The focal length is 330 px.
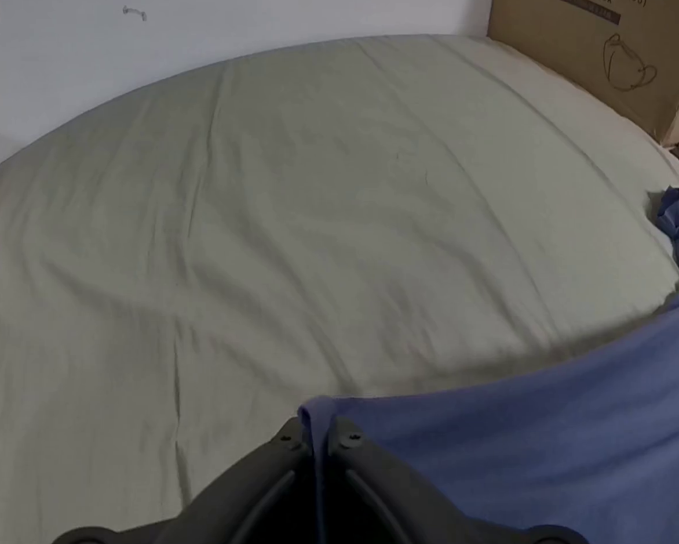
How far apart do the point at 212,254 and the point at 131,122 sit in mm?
375

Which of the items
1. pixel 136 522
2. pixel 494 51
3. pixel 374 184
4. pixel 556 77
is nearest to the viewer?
pixel 136 522

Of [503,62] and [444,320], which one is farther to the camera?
[503,62]

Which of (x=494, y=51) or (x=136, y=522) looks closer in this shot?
(x=136, y=522)

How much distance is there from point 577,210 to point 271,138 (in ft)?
1.134

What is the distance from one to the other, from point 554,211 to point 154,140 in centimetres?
48.5

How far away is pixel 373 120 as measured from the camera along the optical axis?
37.8 cm

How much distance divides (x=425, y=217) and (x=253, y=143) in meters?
0.212

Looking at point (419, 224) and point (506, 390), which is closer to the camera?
point (506, 390)

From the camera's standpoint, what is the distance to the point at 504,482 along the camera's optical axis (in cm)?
13.6

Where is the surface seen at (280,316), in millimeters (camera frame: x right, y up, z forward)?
(-39, -30, 216)

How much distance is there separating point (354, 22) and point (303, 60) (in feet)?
0.798

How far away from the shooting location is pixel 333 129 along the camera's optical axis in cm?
36.4

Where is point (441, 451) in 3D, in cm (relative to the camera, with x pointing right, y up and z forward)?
(5.2, -8.8, 14.3)

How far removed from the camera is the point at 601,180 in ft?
1.068

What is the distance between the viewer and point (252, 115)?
39.6 cm

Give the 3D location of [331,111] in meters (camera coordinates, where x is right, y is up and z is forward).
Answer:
(-0.008, 0.207, 0.394)

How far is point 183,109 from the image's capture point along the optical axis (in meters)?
0.431

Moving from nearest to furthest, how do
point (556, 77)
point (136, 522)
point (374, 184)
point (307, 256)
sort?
point (136, 522), point (307, 256), point (374, 184), point (556, 77)

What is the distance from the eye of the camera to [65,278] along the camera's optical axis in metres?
0.239

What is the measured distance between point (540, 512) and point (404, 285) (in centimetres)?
17.2

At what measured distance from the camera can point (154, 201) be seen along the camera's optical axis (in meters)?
0.295

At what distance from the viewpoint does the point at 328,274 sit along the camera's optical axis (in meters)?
0.237
